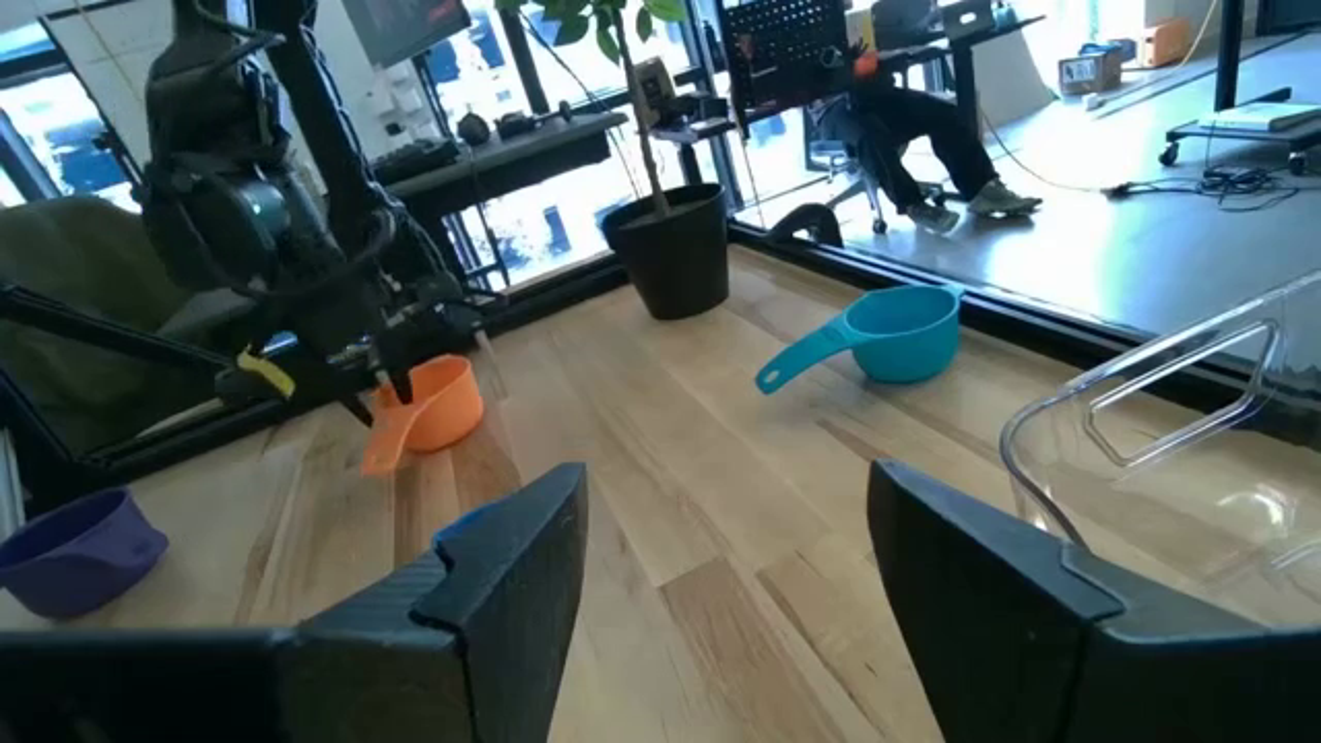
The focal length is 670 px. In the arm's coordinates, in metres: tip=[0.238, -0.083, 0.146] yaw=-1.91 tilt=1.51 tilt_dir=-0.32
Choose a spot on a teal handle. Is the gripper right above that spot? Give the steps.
Teal handle: pixel (832, 339)
Going straight down, the gripper lands: below the image
Offset right in the image: about 0.062 m
Offset up in the image: about 0.299 m
Image right, in the arm's axes = (cos(yaw), sin(yaw)) = (cos(-1.91), sin(-1.91)) = (-0.333, -0.943)
Image up, in the arm's axes = (-sin(yaw), cos(yaw)) = (0.943, -0.333)
Move = offset right * image right + offset up * image up = 0.062 * (-0.333, -0.943) + 0.299 * (0.943, -0.333) = (0.261, -0.158) m
Target = tip + move = (0.238, -0.083) + (0.261, -0.158) = (0.499, -0.241) m
Distance to move = sqrt(0.261^2 + (-0.158)^2) = 0.305 m
Lined up (within 0.02 m)? 0.305 >= 0.02, so no
